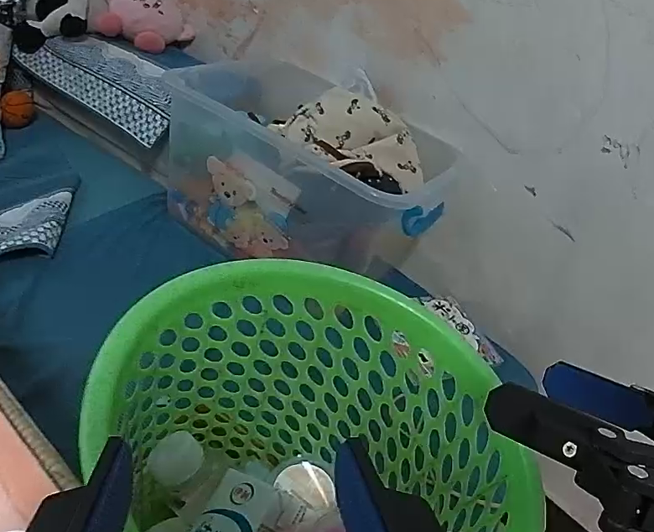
Q1. Could you estimate how far the spot at pixel (480, 351) is from the camera? Roughly is fine. Say it as you would aloud.
A1. Thirty-four inches

Q2. Report the point-to-point distance between the spot at pixel (237, 200) and the spot at pixel (334, 79). Roughly is fine. Say it as you would aloud.
A2. Thirteen inches

Q3. Which is the more faraway one, the spot at pixel (237, 200) or the spot at pixel (614, 453)?
A3. The spot at pixel (237, 200)

